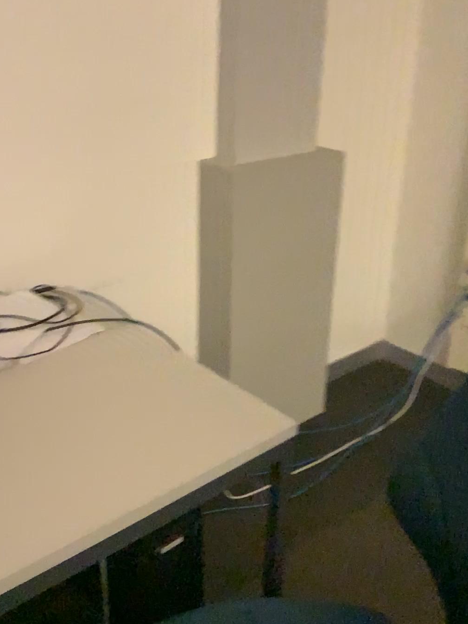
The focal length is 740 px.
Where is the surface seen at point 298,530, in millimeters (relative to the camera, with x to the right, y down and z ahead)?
(184, 624, 2138)

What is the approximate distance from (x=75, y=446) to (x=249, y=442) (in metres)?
0.29

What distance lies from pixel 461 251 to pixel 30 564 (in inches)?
79.1

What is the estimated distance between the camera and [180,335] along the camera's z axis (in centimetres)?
234

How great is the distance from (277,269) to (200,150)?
45cm

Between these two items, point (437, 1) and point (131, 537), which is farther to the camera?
point (437, 1)

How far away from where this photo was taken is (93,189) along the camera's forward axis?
6.39 ft

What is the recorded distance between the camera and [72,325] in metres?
1.64

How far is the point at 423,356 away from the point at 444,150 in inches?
29.9

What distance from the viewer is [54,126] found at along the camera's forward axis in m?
1.81

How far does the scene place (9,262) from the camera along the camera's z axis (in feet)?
6.09

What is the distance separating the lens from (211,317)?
7.32ft

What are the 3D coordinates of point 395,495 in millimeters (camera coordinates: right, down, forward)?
(245, 277, 1123)

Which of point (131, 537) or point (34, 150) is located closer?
point (131, 537)

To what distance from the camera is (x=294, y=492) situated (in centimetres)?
230

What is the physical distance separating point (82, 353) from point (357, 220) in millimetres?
1572

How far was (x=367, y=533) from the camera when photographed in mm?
2095

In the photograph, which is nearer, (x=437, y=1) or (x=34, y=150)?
(x=34, y=150)

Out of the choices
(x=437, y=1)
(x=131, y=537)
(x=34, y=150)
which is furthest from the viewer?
(x=437, y=1)

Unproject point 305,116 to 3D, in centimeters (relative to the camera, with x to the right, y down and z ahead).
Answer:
(23, -63, 235)

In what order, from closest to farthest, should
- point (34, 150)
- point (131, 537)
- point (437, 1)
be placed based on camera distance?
point (131, 537) < point (34, 150) < point (437, 1)

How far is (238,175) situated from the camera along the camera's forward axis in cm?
208

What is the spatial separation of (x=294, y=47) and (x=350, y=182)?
2.21ft
